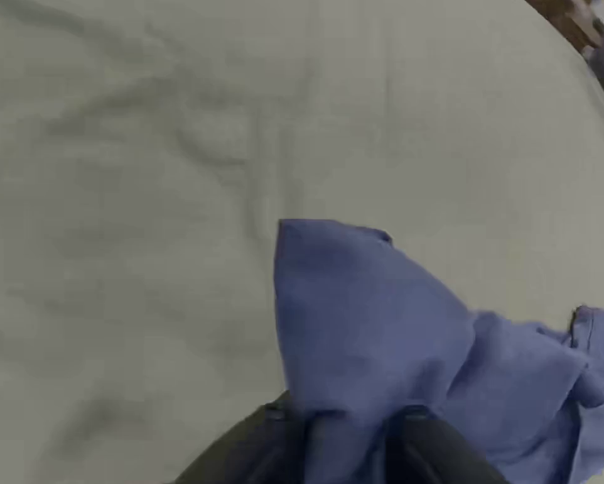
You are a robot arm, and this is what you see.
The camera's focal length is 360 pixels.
Question: please estimate depth for the point at (x=400, y=92)
A rough figure will do.
Answer: About 30 centimetres.

Question: Work out how far the point at (x=592, y=324) is from the camera's viewpoint. A rough figure will do.
Answer: 28 centimetres from the camera.

Question: Judging from the image, how far is the point at (x=120, y=270) from the point at (x=592, y=324)? A rough figure will do.
Answer: Best guess: 41 centimetres.

Question: The point at (x=120, y=270) is how far from the camera? A rough figure will do.
Answer: Roughly 16 centimetres from the viewpoint.

